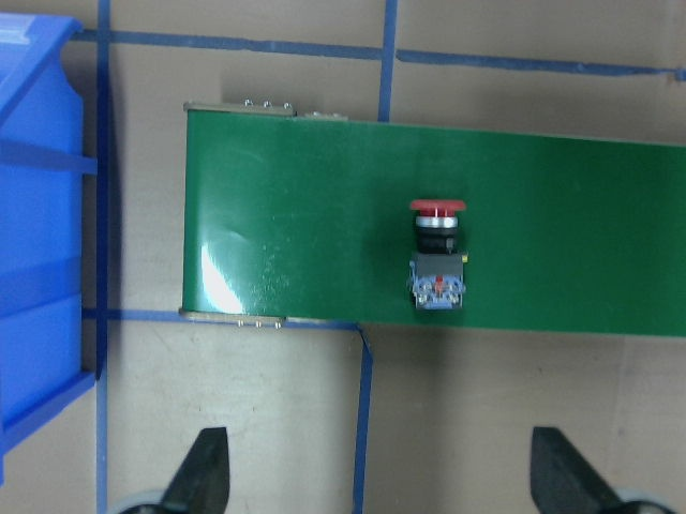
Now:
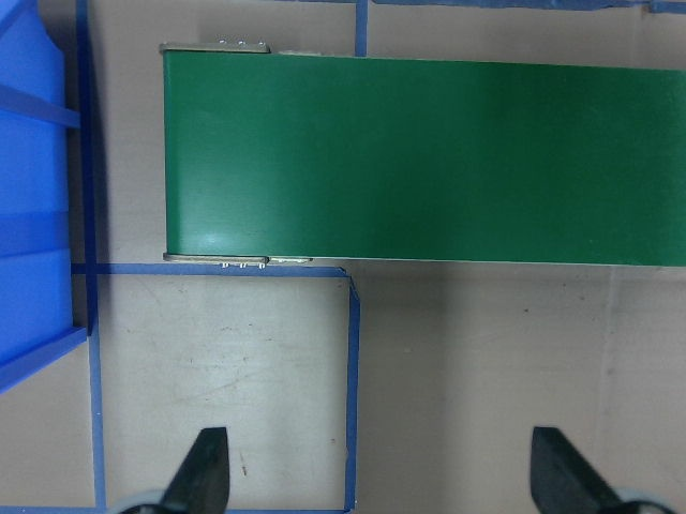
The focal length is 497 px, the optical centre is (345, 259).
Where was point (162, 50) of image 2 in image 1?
[186, 109]
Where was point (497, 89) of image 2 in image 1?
[523, 159]
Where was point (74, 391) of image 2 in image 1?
[80, 435]
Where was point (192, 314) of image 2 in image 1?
[203, 362]
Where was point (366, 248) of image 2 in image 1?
[383, 313]
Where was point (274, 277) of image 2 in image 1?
[288, 329]
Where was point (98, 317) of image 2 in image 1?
[106, 362]
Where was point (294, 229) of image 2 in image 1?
[312, 292]
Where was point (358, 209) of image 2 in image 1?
[377, 274]
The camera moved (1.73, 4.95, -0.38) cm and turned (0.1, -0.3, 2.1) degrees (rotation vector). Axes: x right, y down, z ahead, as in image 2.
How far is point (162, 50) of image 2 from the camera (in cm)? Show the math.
Match in image 1: (186, 109)
Lens distortion: small
Corrected for the turn = (186, 109) rotated by (-0.1, 0.3, -2.1) degrees = (184, 116)
Parallax in y = 116 − 50 = 66 px
Pixels from centre = 116 − 259 = -143 px
Depth = (focal length × move down − pixels from centre × move ahead) / parallax = (497 × 4.95 − (-143) × (-0.38)) / 66 = (2460.15 − 54.34) / 66 = 2405.81 / 66 = 36.5 cm
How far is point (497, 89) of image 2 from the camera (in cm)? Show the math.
Match in image 1: (523, 159)
Lens distortion: small
Corrected for the turn = (523, 159) rotated by (-0.1, 0.3, -2.1) degrees = (522, 153)
Parallax in y = 153 − 89 = 64 px
Pixels from centre = 153 − 259 = -106 px
Depth = (focal length × move down − pixels from centre × move ahead) / parallax = (497 × 4.95 − (-106) × (-0.38)) / 64 = (2460.15 − 40.28) / 64 = 2419.87 / 64 = 37.8 cm
